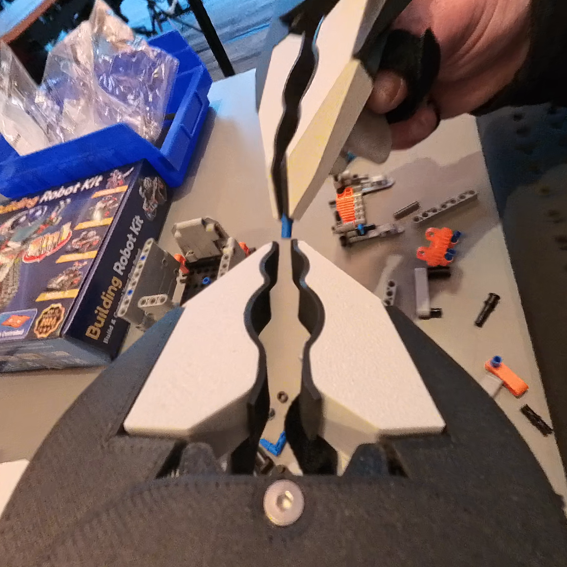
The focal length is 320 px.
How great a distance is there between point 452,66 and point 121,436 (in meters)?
0.22

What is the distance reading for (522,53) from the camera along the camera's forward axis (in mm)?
181

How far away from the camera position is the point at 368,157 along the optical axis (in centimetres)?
16.0

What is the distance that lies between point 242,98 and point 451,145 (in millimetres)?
327

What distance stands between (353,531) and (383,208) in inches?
10.97

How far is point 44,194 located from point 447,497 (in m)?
0.52

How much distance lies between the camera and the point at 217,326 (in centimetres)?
8.8

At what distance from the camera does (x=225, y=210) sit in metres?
0.37

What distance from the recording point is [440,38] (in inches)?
6.17

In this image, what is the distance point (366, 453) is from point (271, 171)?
0.385 ft

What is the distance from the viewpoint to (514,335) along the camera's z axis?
206 mm

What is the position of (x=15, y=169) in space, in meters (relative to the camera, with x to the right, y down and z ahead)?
(-0.343, -0.147, 0.416)

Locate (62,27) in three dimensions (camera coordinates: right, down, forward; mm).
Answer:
(-1243, -1444, 1808)

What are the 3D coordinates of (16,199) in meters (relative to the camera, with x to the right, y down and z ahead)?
(-0.364, -0.116, 0.445)

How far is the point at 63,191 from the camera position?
40.6 cm

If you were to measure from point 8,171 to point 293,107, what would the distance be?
45.0cm

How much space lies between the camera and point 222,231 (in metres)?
0.27

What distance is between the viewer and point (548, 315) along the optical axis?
7.56 inches
